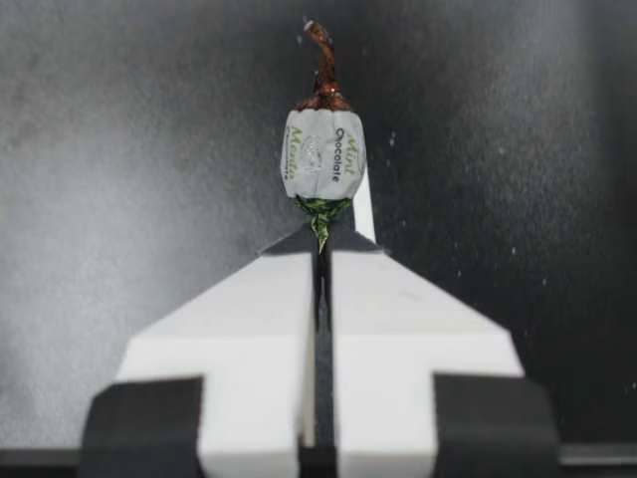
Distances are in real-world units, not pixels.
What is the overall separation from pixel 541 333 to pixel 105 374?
0.720 feet

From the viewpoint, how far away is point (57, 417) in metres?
0.32

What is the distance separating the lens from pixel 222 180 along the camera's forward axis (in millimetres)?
339

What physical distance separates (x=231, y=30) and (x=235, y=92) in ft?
0.12

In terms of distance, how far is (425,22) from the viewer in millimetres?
347

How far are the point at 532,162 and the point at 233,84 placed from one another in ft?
0.54

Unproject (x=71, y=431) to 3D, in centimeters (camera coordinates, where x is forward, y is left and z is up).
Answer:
(32.2, 12.4, -9.3)

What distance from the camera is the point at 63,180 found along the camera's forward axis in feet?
1.14

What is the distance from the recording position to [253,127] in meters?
0.34

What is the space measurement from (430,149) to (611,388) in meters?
0.15

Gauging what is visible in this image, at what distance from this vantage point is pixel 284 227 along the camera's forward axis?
329 mm

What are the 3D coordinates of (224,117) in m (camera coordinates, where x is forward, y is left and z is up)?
(0.347, 0.050, 0.072)

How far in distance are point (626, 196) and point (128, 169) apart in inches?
10.18

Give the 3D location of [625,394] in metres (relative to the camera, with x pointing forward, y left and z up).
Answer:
(0.297, -0.146, -0.069)

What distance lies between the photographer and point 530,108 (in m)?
0.33

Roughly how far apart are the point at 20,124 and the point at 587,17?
0.32 metres

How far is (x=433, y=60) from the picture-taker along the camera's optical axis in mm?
342

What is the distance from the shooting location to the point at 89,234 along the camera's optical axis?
340mm
